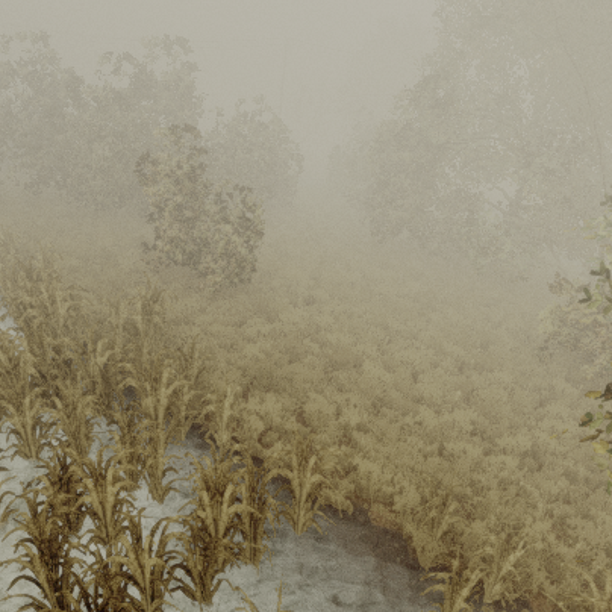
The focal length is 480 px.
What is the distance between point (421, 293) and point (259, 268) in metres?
5.49

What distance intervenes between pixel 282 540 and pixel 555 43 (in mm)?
15802

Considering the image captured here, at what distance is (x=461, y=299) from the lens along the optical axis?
623 inches

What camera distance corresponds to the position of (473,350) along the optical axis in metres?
12.2

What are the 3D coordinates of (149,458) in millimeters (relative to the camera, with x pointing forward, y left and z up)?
(6207, 2045, -1986)

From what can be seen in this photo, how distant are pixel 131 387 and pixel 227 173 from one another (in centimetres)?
1543

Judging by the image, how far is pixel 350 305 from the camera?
47.1 feet

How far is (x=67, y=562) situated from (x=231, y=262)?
9603 millimetres

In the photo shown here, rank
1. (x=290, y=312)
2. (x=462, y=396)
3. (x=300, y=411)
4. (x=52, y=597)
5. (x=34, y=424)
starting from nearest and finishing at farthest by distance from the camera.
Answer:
1. (x=52, y=597)
2. (x=34, y=424)
3. (x=300, y=411)
4. (x=462, y=396)
5. (x=290, y=312)

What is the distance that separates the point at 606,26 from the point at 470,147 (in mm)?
5792

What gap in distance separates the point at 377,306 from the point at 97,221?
1262 centimetres

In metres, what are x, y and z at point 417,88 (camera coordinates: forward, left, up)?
(17.88, -4.01, 7.85)

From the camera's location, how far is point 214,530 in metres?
5.69

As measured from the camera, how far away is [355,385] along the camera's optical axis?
9.61m

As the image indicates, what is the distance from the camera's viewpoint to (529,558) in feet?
19.9

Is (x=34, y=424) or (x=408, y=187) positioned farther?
(x=408, y=187)

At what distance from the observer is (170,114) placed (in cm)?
2234

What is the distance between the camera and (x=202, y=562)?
5203 millimetres

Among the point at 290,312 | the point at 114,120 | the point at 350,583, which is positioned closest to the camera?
the point at 350,583

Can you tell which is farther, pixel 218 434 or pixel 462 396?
pixel 462 396

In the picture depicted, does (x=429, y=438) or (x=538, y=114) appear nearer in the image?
(x=429, y=438)

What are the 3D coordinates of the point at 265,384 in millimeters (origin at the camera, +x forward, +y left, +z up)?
(9413, 791, -1530)
